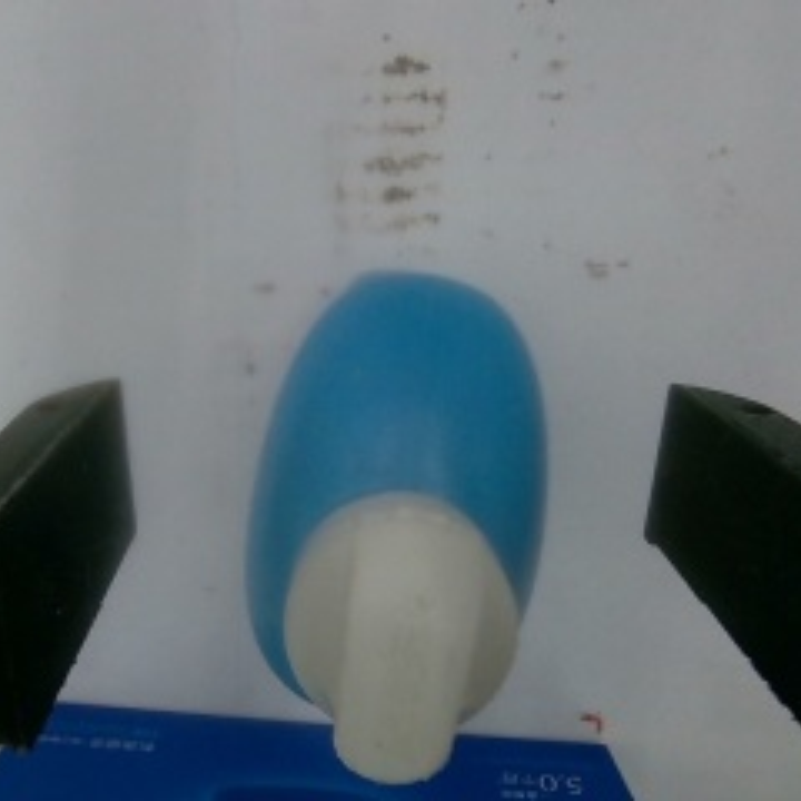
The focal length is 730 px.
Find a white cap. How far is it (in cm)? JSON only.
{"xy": [402, 602], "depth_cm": 9.4}
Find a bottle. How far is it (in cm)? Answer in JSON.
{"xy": [402, 472], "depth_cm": 11.4}
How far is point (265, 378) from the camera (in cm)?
28.5
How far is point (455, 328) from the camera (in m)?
0.126
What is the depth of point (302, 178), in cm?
27.1
